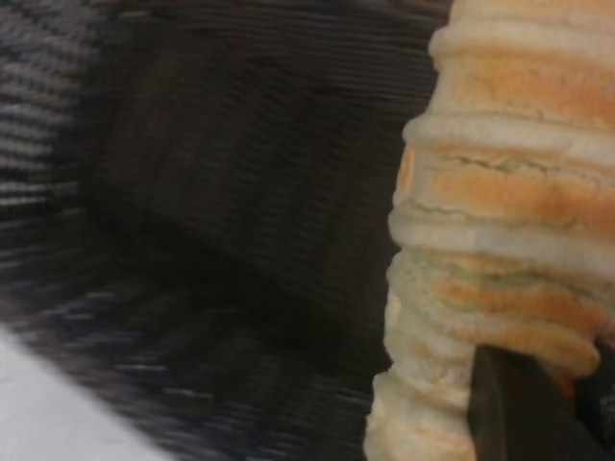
<question>Need depth of the spot at (316, 243) from the camera. Tell me briefly.</question>
<answer>Maybe 0.302 m.</answer>
<question>From the camera, how far is the spot at (357, 148)? Tell me briefly.</question>
<answer>The camera is 0.298 m from the spot at (357, 148).</answer>
<question>Please compare the spot at (557, 426) and the spot at (245, 184) and say which is nearer to the camera. Tell me briefly.</question>
<answer>The spot at (557, 426) is the nearer one.</answer>
<question>Quick one: depth of the spot at (328, 166)? Tell me briefly.</question>
<answer>The camera is 0.303 m from the spot at (328, 166).</answer>
<question>what is distance of the spot at (196, 259) to the camera
Tell me briefly.</question>
<answer>Estimated at 0.321 m.</answer>
<question>Can you measure the spot at (316, 243) to the spot at (328, 166)? Tell me briefly.</question>
<answer>Around 0.040 m, point to point.</answer>
